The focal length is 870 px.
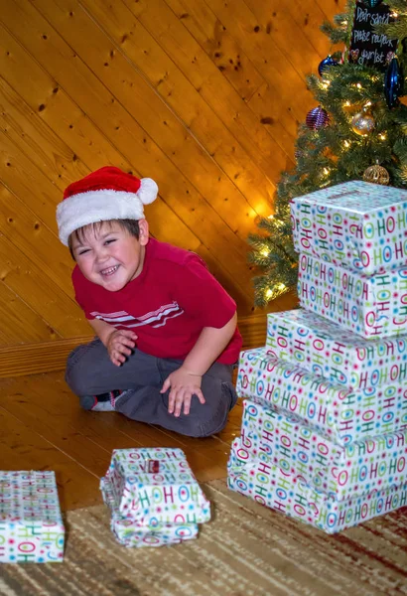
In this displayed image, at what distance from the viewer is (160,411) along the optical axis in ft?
7.61

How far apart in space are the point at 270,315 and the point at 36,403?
36.9 inches

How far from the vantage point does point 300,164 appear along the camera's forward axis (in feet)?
8.49

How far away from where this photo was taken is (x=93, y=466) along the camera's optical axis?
2.05 metres

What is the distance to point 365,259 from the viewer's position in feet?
5.48

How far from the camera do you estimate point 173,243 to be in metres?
2.96

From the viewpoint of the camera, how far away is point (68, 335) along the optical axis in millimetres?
2824

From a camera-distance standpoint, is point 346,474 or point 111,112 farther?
point 111,112

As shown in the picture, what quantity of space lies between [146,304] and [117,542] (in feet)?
2.62

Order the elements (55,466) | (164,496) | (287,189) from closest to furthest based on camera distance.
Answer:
(164,496)
(55,466)
(287,189)

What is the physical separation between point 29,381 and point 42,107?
84cm

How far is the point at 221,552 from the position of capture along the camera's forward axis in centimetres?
164

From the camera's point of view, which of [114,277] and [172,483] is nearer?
[172,483]

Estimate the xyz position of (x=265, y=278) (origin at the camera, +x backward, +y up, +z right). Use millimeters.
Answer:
(-2752, 61, 197)

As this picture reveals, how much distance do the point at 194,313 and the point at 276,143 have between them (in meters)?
1.02

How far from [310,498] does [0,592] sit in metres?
0.63

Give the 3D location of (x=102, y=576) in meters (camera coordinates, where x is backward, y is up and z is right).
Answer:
(-1.54, -0.49, -0.18)

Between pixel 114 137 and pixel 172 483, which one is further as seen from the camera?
pixel 114 137

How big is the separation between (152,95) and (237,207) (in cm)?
51

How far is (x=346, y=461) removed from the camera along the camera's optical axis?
1.68 m

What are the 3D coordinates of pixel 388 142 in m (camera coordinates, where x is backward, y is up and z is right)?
(-2.36, 0.42, 0.50)

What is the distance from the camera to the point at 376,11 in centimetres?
234

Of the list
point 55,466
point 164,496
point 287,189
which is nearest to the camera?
point 164,496
